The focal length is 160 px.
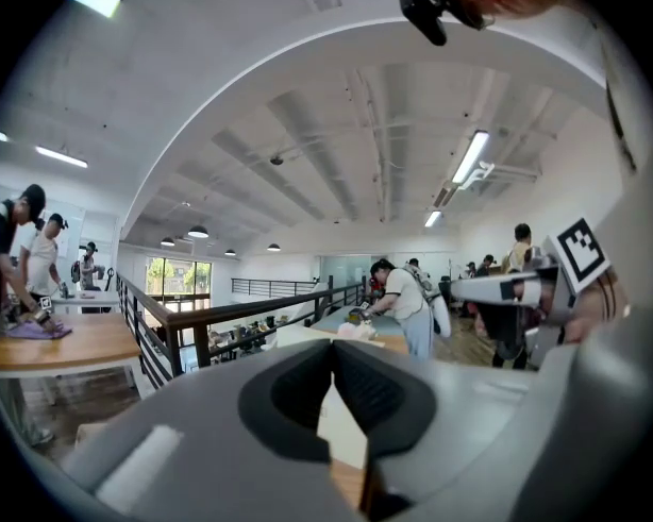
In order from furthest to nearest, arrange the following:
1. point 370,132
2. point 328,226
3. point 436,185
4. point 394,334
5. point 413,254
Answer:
point 328,226
point 413,254
point 436,185
point 370,132
point 394,334

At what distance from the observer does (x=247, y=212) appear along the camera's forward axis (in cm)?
504.1

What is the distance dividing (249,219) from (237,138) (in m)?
3.62

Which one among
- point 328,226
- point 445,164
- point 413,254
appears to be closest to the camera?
point 445,164

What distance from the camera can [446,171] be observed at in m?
2.68

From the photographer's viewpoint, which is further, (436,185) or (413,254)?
(413,254)

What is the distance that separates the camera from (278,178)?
372.8cm

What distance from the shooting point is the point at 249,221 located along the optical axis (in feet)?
18.88

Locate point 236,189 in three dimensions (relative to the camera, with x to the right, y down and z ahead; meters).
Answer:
(-2.555, -2.030, 3.995)

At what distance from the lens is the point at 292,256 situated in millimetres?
6170

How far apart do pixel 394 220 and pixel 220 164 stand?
17.707 feet

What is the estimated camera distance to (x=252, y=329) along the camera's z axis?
7.66m

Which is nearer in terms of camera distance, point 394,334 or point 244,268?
point 394,334

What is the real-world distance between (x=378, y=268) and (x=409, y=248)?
413.1 cm

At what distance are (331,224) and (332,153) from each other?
3.28 metres

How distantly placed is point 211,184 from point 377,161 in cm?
381.4

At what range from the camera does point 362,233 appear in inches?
220.78

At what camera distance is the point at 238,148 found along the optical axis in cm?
251.8

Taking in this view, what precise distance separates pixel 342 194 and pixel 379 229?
6.357 feet

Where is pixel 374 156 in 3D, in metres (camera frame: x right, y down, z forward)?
(0.833, -1.797, 2.414)

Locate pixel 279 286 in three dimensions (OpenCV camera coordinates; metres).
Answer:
(-1.881, 1.019, 6.192)

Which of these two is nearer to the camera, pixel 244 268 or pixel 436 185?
pixel 436 185

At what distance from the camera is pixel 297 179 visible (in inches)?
146.44
